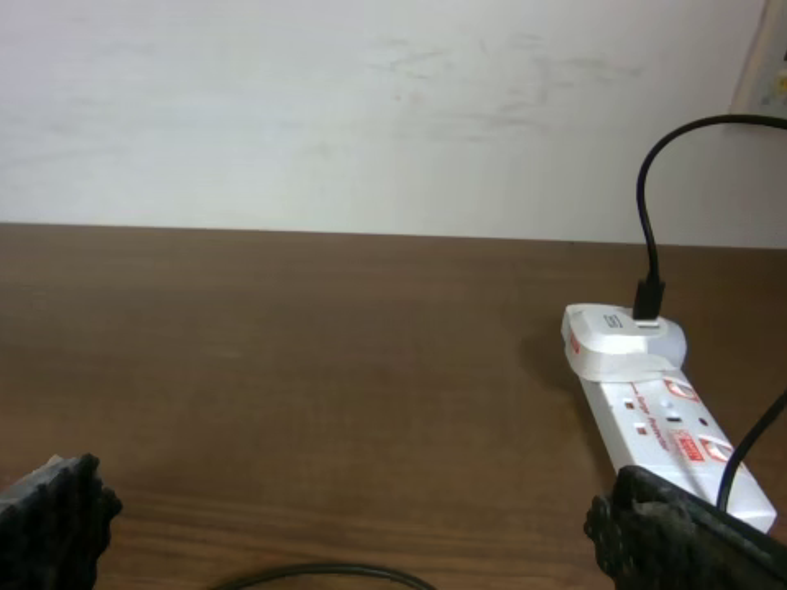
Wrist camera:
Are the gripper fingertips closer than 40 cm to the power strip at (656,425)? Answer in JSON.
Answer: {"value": true}
